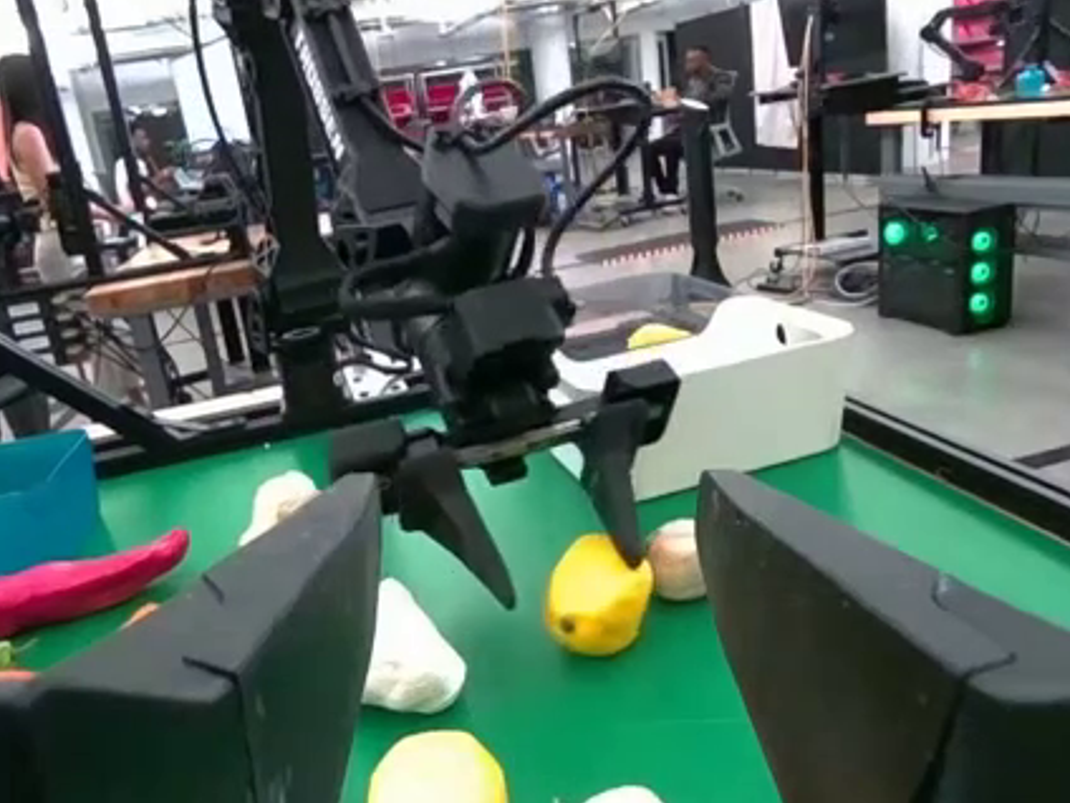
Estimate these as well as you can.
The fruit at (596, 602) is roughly 2 in across.
